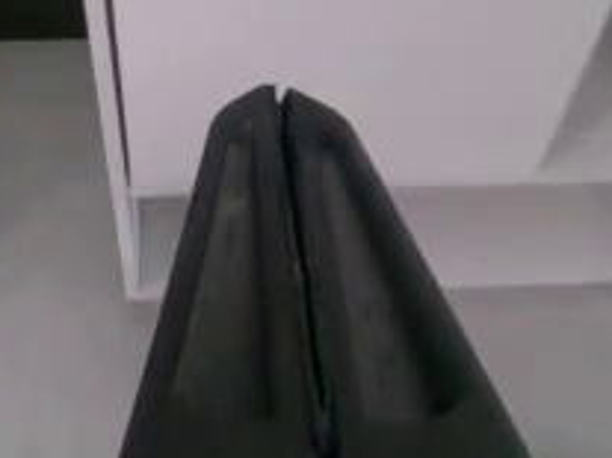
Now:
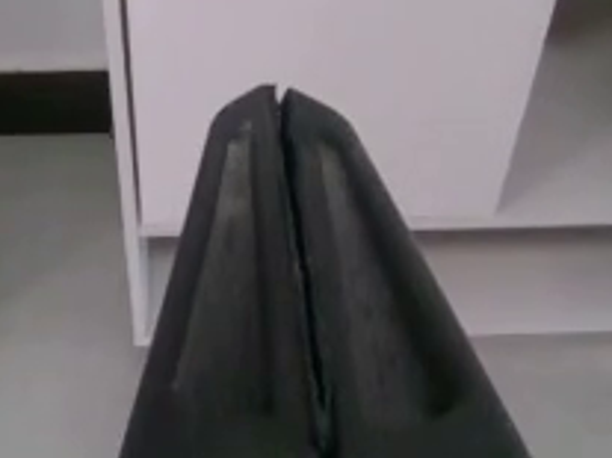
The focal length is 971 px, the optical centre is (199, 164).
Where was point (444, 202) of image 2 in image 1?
[480, 161]
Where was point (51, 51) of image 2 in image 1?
out of view
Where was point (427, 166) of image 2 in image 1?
[462, 128]
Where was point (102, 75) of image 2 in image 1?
out of view
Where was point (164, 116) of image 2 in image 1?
[156, 76]
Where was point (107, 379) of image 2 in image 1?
[97, 336]
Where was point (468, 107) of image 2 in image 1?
[520, 64]
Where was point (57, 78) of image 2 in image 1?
out of view
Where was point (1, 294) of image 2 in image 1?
out of view
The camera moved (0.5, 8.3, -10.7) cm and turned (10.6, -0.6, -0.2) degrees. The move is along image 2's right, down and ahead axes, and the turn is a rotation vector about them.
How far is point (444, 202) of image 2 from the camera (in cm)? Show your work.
Same point in image 1: (480, 161)
Lens distortion: small
Without the rotation = (480, 161) rotated by (-10.6, 0.6, 0.2) degrees = (496, 344)
Disparity in y = 344 - 202 = 142 px
Pixels from centre = 344 - 164 = 180 px
Depth = (focal length · move down - pixels from centre · move ahead) / disparity = (971 · 8.3 - 180 · (-10.7)) / 142 = (8059.3 - (-1926)) / 142 = 9985.3 / 142 = 70.3 cm
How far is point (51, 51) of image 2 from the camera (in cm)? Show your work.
Same point in image 1: out of view, so can't triangulate
Depth by eye ≈ 95.9 cm
